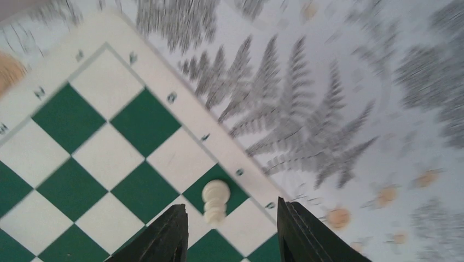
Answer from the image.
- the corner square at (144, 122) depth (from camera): 16.7 centimeters
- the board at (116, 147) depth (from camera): 16.8 centimeters
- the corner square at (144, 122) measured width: 3.5 centimeters
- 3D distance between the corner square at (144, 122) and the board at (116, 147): 2.7 centimeters
